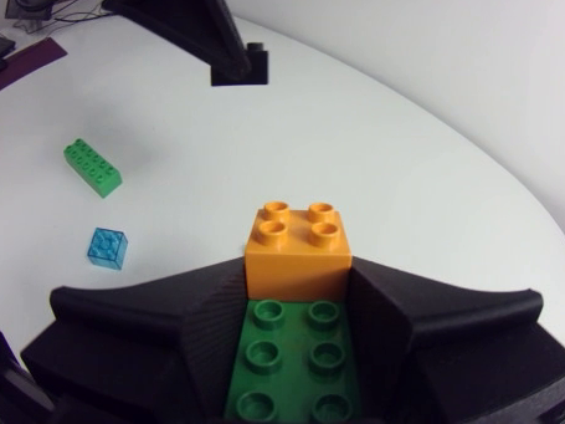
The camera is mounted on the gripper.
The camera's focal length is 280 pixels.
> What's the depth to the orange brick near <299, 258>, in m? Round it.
Around 0.08 m.
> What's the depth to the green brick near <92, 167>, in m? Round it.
Around 0.25 m.
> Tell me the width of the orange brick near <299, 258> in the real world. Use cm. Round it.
Around 3 cm.
